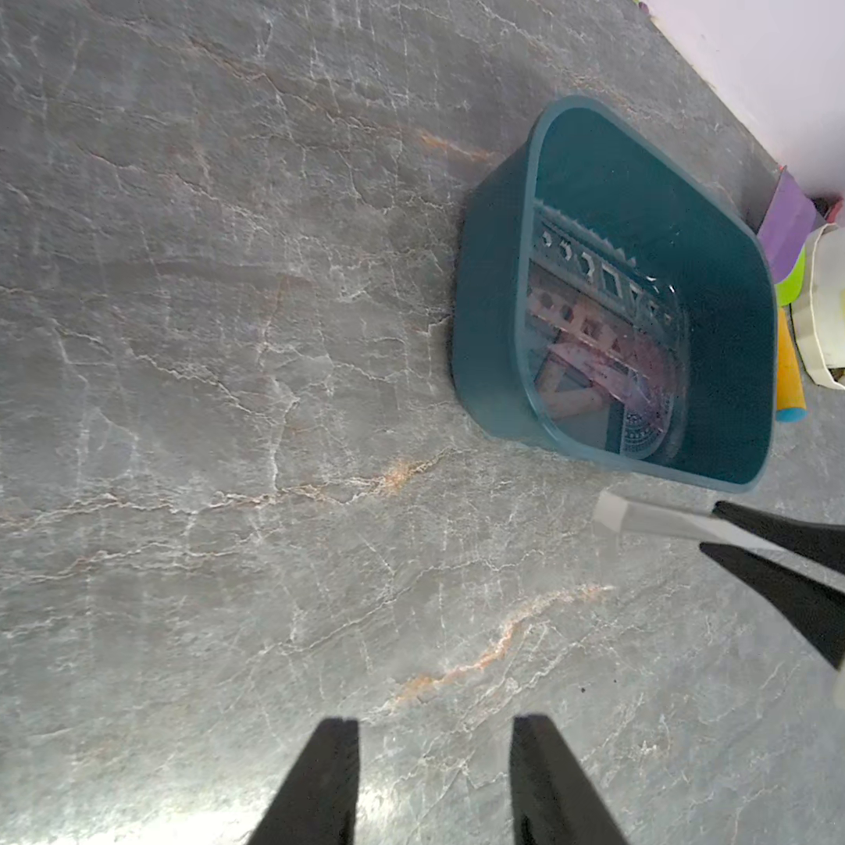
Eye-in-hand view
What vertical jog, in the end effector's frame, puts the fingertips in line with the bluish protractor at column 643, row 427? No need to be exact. down: 7 centimetres
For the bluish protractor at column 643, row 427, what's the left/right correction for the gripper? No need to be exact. right: 16 centimetres
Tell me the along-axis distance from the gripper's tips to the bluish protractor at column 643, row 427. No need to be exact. 28 centimetres
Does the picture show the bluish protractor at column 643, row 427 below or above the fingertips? above
